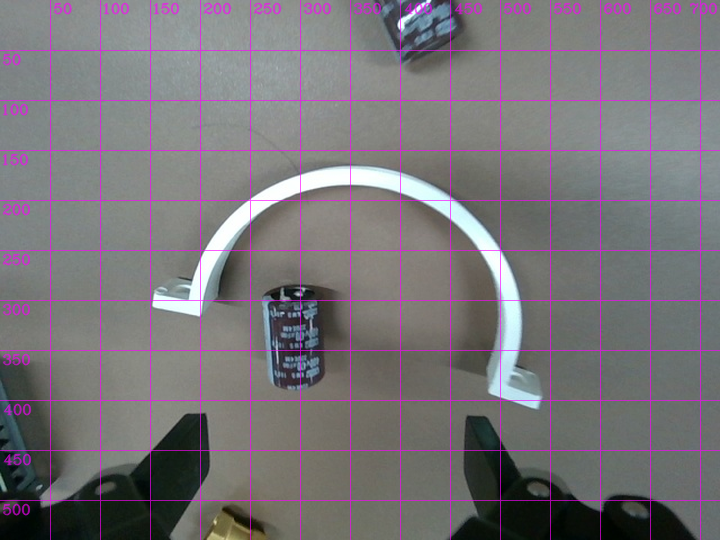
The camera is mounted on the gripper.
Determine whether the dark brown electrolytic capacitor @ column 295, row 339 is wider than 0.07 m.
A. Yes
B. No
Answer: B
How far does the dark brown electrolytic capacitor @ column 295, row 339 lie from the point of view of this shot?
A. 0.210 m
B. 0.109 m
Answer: A
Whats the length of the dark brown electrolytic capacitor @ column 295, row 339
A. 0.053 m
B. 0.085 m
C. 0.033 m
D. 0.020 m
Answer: A
